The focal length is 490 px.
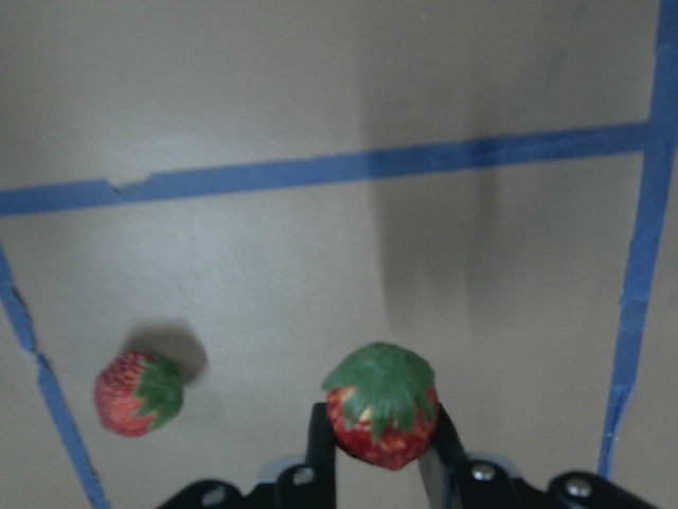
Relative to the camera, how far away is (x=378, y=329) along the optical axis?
0.194 m

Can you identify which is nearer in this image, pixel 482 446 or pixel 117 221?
pixel 117 221

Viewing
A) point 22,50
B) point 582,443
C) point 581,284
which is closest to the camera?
point 22,50

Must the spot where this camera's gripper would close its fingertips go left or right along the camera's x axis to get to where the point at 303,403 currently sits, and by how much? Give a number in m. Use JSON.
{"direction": "left", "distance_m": 0.028}

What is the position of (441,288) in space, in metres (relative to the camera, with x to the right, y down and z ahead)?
(0.038, 0.012, 0.186)

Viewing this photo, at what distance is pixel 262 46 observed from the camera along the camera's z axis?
15.4 centimetres

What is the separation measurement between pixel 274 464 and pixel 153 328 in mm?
84

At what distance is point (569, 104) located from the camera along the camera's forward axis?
0.158 meters

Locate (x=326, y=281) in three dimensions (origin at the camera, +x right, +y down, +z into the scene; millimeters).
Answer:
(-5, 9, 186)

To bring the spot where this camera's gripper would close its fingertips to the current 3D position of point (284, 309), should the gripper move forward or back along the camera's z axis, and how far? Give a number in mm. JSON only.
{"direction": "forward", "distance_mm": 32}

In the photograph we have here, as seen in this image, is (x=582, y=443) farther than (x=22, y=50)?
Yes

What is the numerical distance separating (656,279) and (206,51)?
0.582ft

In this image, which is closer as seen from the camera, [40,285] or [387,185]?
[387,185]

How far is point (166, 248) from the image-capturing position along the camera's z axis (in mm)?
183

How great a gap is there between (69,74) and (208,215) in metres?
0.063

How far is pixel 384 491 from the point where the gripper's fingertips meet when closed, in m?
0.087

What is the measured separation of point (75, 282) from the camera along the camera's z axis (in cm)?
19.0

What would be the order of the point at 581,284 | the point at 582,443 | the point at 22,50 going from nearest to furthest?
the point at 22,50
the point at 581,284
the point at 582,443

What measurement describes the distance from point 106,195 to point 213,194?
39 millimetres

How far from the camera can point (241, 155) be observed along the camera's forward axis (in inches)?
6.61

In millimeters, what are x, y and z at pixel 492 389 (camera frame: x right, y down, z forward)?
(63, 55, 205)

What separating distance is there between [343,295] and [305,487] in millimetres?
88

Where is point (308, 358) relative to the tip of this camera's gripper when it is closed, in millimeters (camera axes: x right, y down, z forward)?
(-25, -16, 41)

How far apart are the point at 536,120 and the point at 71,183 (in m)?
0.161

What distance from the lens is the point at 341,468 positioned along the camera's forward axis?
0.225 metres

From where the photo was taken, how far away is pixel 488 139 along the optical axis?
163mm

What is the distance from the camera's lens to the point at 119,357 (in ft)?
0.625
